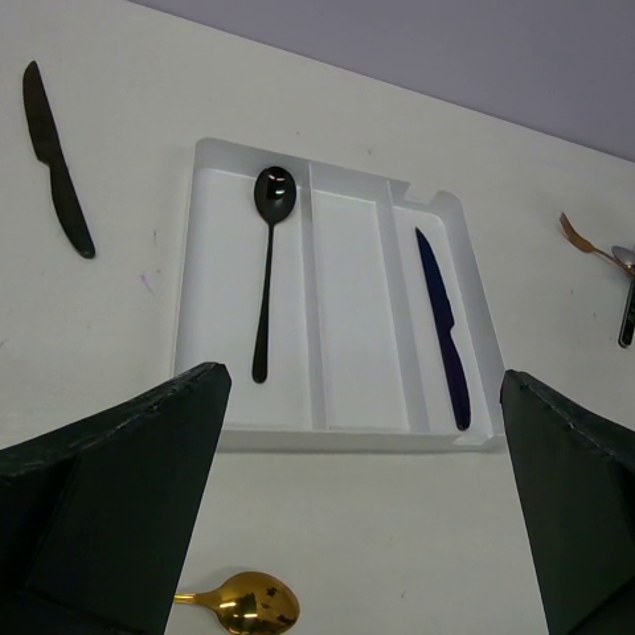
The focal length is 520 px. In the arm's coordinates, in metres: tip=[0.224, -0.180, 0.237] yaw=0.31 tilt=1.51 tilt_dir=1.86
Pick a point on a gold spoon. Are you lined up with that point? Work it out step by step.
Gold spoon: at (252, 602)
Going straight down, the gripper lands at: (216, 544)
Error right in the image ≈ 0.026 m
Error up in the image ≈ -0.031 m
Image right, in the arm's axes = (cos(yaw), sin(yaw)) = (cos(0.31), sin(0.31)) = (0.952, 0.305)
Image up, in the arm's axes = (-sin(yaw), cos(yaw)) = (-0.305, 0.952)
Move = error right · image right + error up · image up = 0.026 · (0.952, 0.305) + (-0.031) · (-0.305, 0.952) = (0.034, -0.022) m
Goal = tip + move = (0.224, -0.180) + (0.034, -0.022) = (0.258, -0.202) m
Length of the move = √(0.034² + (-0.022)²) = 0.040 m
Lined up (within 0.02 m)? 0.040 ≥ 0.02, so no
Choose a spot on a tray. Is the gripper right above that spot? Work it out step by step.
Tray: at (357, 382)
Going straight down, the gripper lands at: (216, 544)
Error right in the image ≈ 0.085 m
Error up in the image ≈ 0.128 m
Image right, in the arm's axes = (cos(yaw), sin(yaw)) = (cos(0.31), sin(0.31)) = (0.952, 0.305)
Image up, in the arm's axes = (-sin(yaw), cos(yaw)) = (-0.305, 0.952)
Move = error right · image right + error up · image up = 0.085 · (0.952, 0.305) + 0.128 · (-0.305, 0.952) = (0.042, 0.148) m
Goal = tip + move = (0.224, -0.180) + (0.042, 0.148) = (0.266, -0.032) m
Length of the move = √(0.042² + 0.148²) = 0.154 m
Lined up (within 0.02 m)? 0.154 ≥ 0.02, so no
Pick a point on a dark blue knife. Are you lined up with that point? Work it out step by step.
Dark blue knife: at (442, 311)
Going straight down, the gripper lands at: (216, 544)
Error right in the image ≈ 0.164 m
Error up in the image ≈ 0.220 m
Image right, in the arm's axes = (cos(yaw), sin(yaw)) = (cos(0.31), sin(0.31)) = (0.952, 0.305)
Image up, in the arm's axes = (-sin(yaw), cos(yaw)) = (-0.305, 0.952)
Move = error right · image right + error up · image up = 0.164 · (0.952, 0.305) + 0.220 · (-0.305, 0.952) = (0.089, 0.259) m
Goal = tip + move = (0.224, -0.180) + (0.089, 0.259) = (0.313, 0.079) m
Length of the move = √(0.089² + 0.259²) = 0.274 m
Lined up (within 0.02 m)? 0.274 ≥ 0.02, so no
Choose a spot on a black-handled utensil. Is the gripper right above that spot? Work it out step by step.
Black-handled utensil: at (36, 106)
Going straight down, the gripper lands at: (216, 544)
Error right in the image ≈ -0.211 m
Error up in the image ≈ 0.318 m
Image right, in the arm's axes = (cos(yaw), sin(yaw)) = (cos(0.31), sin(0.31)) = (0.952, 0.305)
Image up, in the arm's axes = (-sin(yaw), cos(yaw)) = (-0.305, 0.952)
Move = error right · image right + error up · image up = -0.211 · (0.952, 0.305) + 0.318 · (-0.305, 0.952) = (-0.298, 0.238) m
Goal = tip + move = (0.224, -0.180) + (-0.298, 0.238) = (-0.074, 0.058) m
Length of the move = √((-0.298)² + 0.238²) = 0.381 m
Lined up (within 0.02 m)? 0.381 ≥ 0.02, so no
